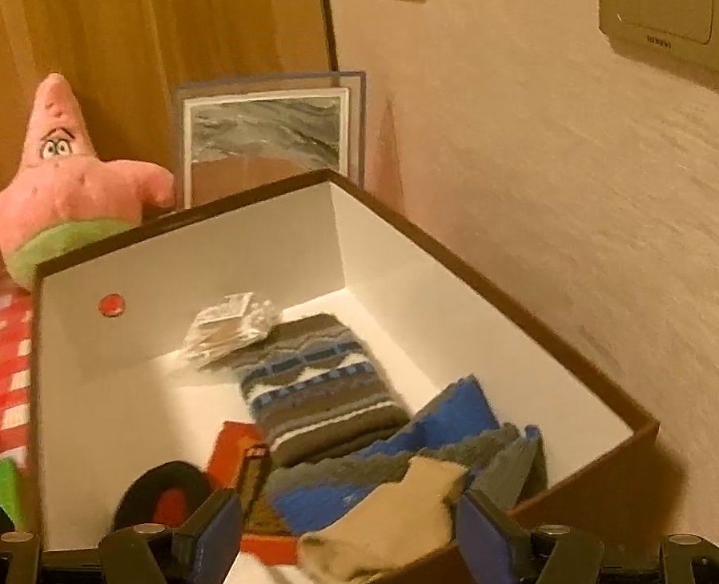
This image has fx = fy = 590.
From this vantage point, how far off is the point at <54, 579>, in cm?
7.4 centimeters
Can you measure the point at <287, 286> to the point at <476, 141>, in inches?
8.0 inches
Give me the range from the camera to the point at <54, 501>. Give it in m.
0.230 meters
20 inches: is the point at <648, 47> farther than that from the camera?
No
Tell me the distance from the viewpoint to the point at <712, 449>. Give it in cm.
21.2 centimeters
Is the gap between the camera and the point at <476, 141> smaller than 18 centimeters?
No
